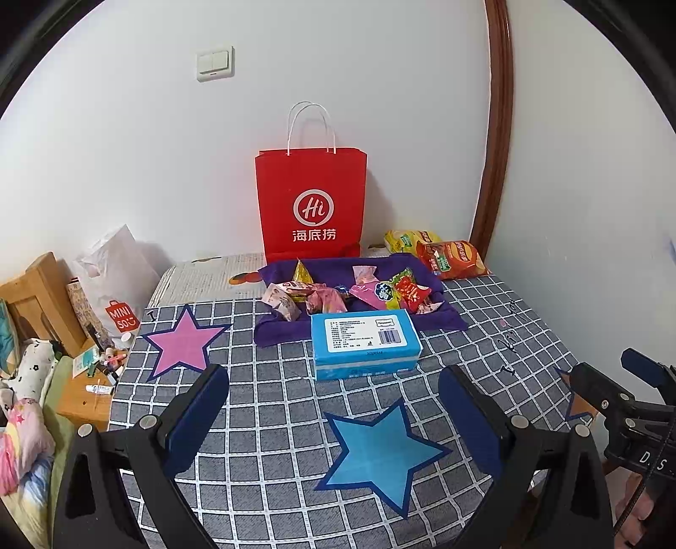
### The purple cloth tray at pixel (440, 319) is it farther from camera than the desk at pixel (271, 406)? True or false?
true

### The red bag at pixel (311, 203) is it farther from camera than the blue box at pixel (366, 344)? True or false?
true

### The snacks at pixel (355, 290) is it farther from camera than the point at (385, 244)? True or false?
false

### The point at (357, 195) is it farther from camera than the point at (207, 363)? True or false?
true

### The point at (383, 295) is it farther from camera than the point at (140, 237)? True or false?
false

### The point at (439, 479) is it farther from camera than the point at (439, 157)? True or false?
false

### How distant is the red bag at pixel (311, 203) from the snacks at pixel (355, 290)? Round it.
approximately 21 centimetres

